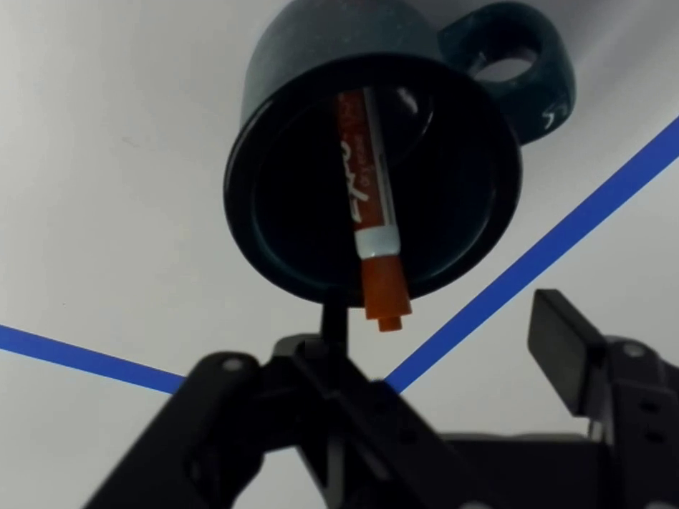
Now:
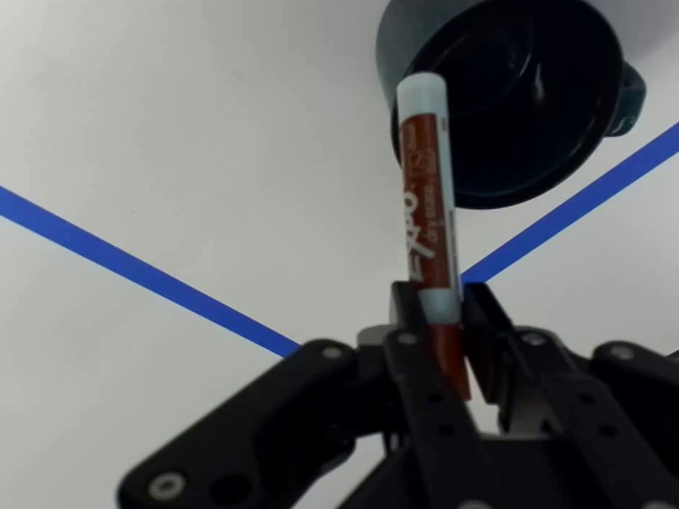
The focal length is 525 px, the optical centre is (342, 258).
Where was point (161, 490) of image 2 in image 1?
on the gripper
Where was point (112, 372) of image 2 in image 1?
[99, 458]
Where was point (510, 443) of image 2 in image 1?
on the gripper
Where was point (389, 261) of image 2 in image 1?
hidden
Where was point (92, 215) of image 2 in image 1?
[19, 313]
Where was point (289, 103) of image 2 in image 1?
[196, 162]
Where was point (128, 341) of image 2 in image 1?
[104, 427]
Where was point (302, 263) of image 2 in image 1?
[267, 326]
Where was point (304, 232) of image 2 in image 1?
[259, 295]
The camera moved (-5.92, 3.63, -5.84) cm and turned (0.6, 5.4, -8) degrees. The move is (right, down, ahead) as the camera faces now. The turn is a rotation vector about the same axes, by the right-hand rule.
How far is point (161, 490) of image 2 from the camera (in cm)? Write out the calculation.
Same point in image 1: it moves with the camera, so can't triangulate
Estimated depth ~ 8.2 cm
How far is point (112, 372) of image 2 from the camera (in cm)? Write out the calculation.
Same point in image 1: (99, 458)
Lens distortion: small
Without the rotation = (99, 458) rotated by (-0.6, -5.4, 8) degrees = (7, 434)
Shift in x = 7 - 112 = -105 px
Pixels from centre = 7 - 342 = -335 px
Depth = (focal length * move right - pixels from centre * move ahead) / shift = (525 * (-5.92) - (-335) * (-5.84)) / (-105) = (-3108 - 1956.4) / (-105) = -5064.4 / (-105) = 48.2 cm
